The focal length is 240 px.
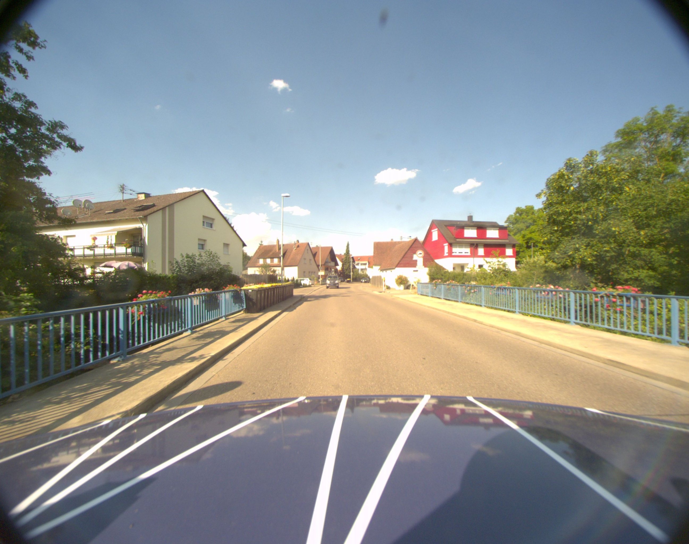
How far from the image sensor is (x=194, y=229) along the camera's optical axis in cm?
2530

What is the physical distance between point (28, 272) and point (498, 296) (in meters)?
17.3

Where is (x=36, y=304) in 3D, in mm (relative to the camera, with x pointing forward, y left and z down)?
(9025, 11527, 1099)

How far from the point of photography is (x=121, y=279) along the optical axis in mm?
13254

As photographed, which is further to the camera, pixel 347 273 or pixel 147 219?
pixel 347 273

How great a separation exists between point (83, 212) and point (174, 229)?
1351 cm

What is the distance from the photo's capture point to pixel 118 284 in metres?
13.0

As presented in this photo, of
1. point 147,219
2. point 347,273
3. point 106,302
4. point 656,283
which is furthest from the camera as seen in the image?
point 347,273

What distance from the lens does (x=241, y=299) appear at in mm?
10098

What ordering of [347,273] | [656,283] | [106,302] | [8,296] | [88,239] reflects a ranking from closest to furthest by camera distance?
1. [8,296]
2. [106,302]
3. [656,283]
4. [88,239]
5. [347,273]

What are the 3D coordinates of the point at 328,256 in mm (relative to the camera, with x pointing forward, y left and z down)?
(70906, 5152, -5336)

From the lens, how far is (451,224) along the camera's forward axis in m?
36.6

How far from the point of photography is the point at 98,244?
2269 centimetres

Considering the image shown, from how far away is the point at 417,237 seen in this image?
34889 millimetres

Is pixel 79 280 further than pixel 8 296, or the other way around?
pixel 79 280

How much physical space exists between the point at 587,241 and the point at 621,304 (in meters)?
8.67

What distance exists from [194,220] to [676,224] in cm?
3575

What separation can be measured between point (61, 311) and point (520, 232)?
202 ft

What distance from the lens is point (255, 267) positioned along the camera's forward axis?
54998 mm

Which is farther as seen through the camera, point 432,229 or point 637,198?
point 432,229

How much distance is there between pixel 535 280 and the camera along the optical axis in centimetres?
1650

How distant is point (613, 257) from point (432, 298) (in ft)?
28.9

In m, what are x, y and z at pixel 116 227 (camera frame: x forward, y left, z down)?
(21.73, 20.56, -4.21)
